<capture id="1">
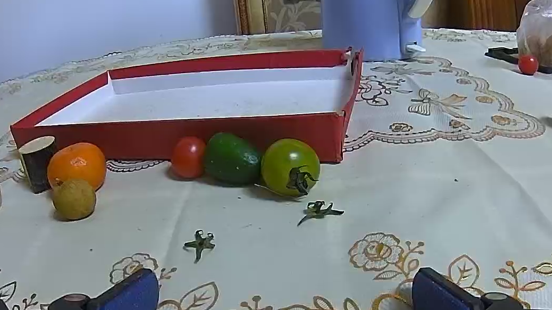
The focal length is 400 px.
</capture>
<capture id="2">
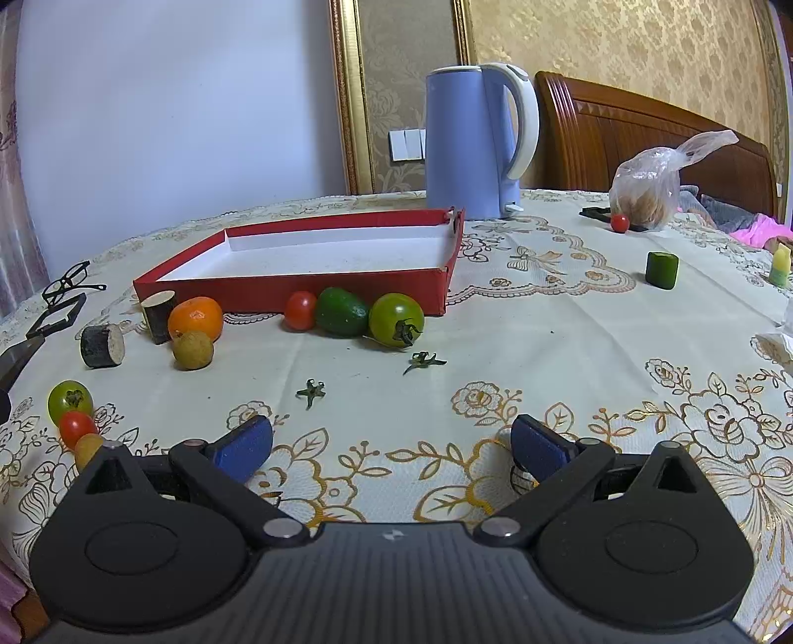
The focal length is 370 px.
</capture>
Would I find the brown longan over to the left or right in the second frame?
left

